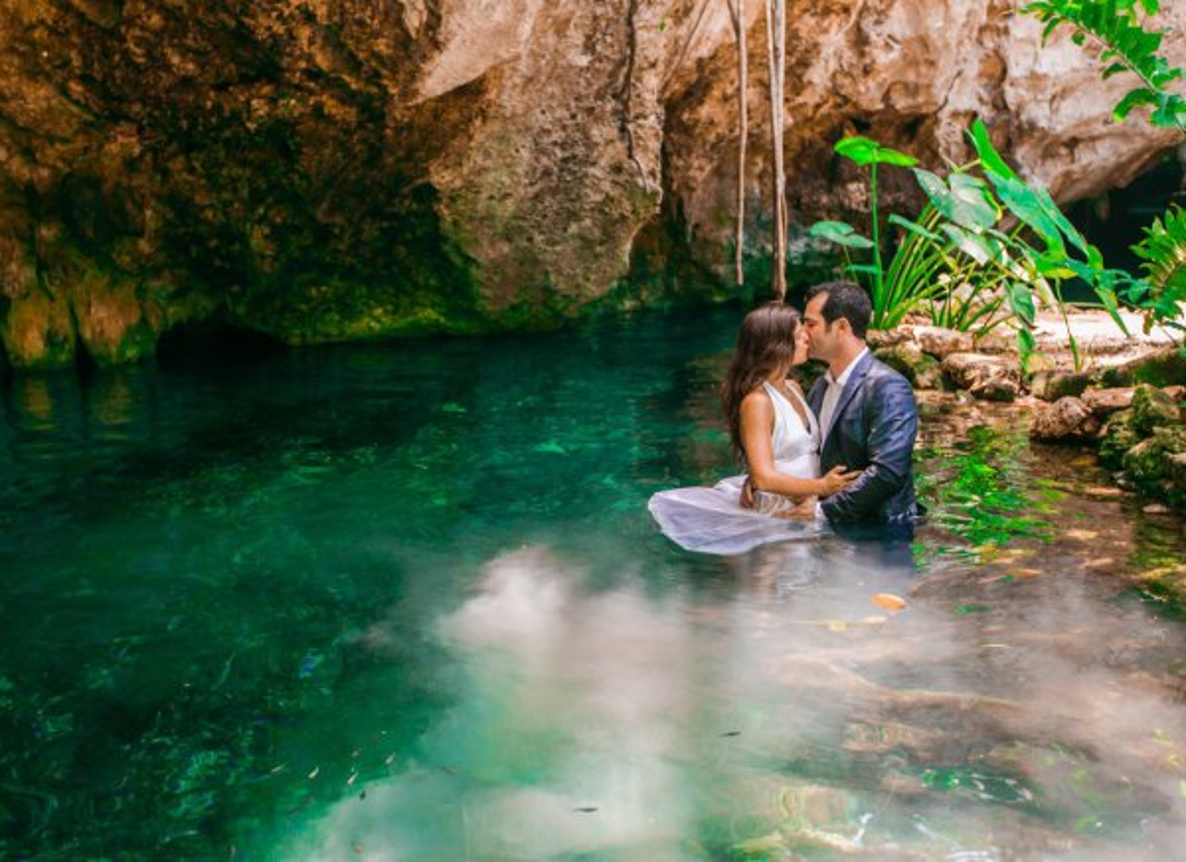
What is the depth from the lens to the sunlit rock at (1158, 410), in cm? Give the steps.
Edge pixels: (1130, 410), (1185, 410)
Real size parallel to the image plane ~ 32.3 cm
Apparent size = 1185 - 1130 = 55 px
Focal length ~ 1100 px
Distance = focal length * real size / apparent size = 1100 * 32.3 / 55 = 646.0 cm
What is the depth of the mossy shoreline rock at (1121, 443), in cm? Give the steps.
Edge pixels: (1132, 414), (1100, 462)
Real size parallel to the image plane ~ 34.5 cm
Apparent size = sqrt((1132 - 1100)**2 + (462 - 414)**2) = 58 px
Distance = focal length * real size / apparent size = 1100 * 34.5 / 58 = 654.3 cm
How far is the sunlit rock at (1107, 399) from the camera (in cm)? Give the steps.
Edge pixels: (1080, 398), (1133, 396)
Real size parallel to the image plane ~ 34.3 cm
Apparent size = sqrt((1133 - 1080)**2 + (398 - 396)**2) = 53 px
Distance = focal length * real size / apparent size = 1100 * 34.3 / 53 = 711.9 cm
